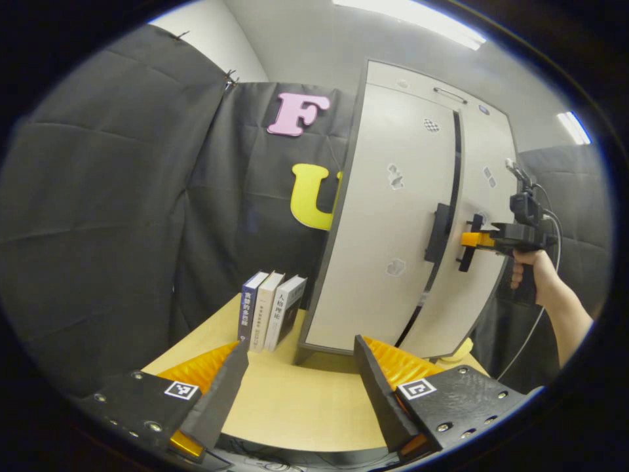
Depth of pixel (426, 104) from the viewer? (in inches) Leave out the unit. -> 15.5
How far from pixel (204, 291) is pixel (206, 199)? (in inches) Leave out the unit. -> 21.1
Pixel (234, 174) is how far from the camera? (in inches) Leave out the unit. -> 36.2
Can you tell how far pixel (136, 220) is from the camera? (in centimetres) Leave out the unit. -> 58.5
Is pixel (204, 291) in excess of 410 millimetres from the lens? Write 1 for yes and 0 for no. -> 1
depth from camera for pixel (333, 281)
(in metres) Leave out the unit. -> 0.478
